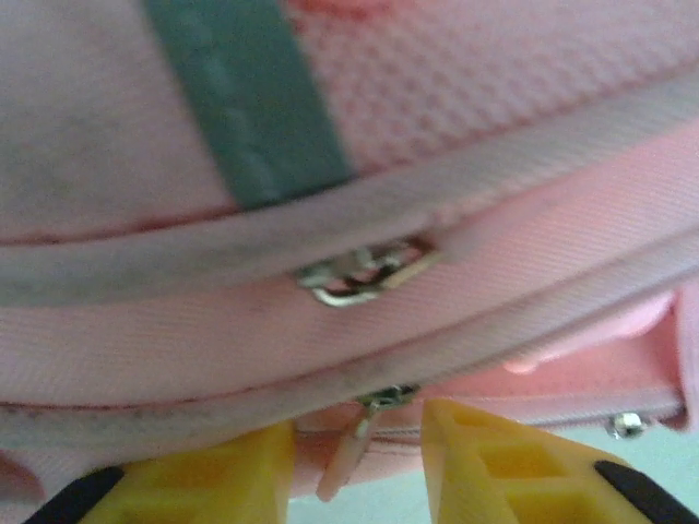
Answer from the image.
Of the surface at column 680, row 495 and the zip at column 366, row 270, which has the smaller depth? -> zip at column 366, row 270
Could you estimate how far the surface at column 412, row 156 is from the camera in cm? Roughly is fine. -> 5
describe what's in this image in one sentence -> A blurry close-up of a pink fabric bag with grey piping, metal zipper pulls and a green strap, with two yellow gripper fingers at the bottom edge.
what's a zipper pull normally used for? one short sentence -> It is gripped to slide a zipper open or closed.
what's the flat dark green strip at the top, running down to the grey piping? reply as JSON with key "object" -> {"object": "fabric strap"}
More than 9 centimetres between the camera and the surface at column 267, row 395? -> no
